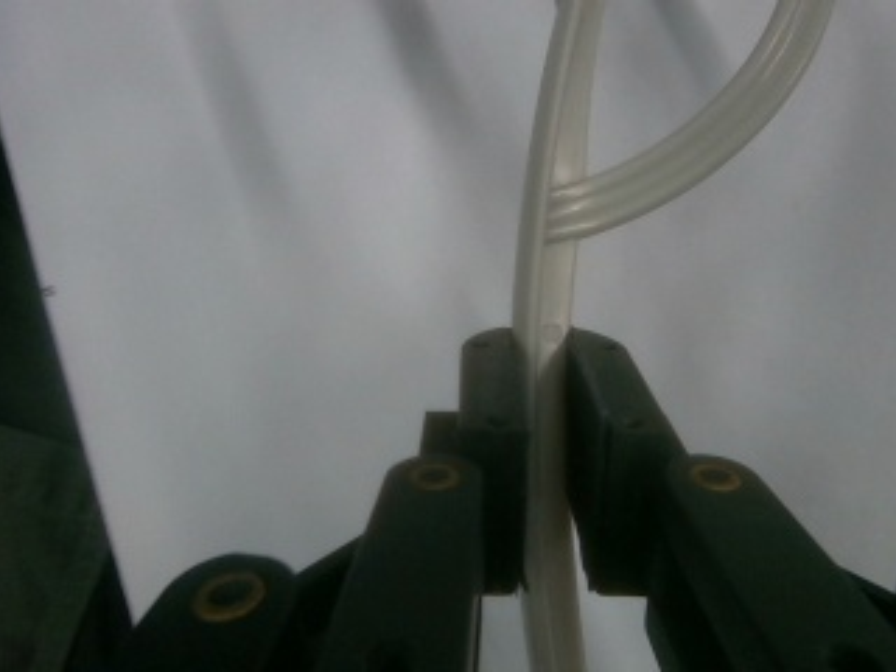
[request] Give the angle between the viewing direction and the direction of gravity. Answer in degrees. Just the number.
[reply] 12
